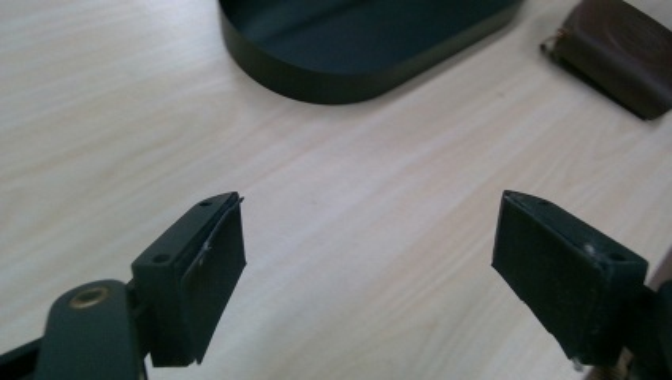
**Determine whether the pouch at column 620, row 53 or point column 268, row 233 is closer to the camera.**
point column 268, row 233

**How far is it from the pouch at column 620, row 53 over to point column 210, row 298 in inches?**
13.0in

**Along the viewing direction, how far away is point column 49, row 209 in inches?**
6.8in

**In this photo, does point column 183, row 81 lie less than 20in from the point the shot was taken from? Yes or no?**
yes

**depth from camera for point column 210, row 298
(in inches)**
3.0in

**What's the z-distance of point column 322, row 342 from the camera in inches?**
6.5in

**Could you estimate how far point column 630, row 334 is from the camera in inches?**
2.5in

